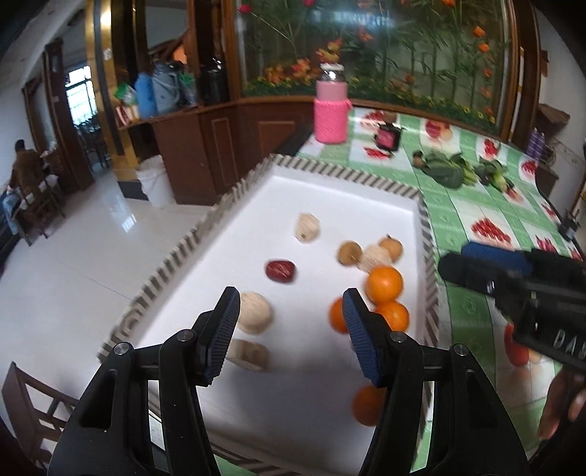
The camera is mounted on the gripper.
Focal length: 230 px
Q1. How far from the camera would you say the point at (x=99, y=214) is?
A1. Roughly 167.1 centimetres.

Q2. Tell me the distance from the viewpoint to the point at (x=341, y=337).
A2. About 16.5 centimetres from the camera.

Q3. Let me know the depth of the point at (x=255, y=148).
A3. Approximately 140.5 centimetres.

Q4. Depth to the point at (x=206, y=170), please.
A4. I'd estimate 139.4 centimetres.

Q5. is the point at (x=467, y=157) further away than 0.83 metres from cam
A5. Nope

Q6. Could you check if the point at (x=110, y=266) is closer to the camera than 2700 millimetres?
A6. Yep

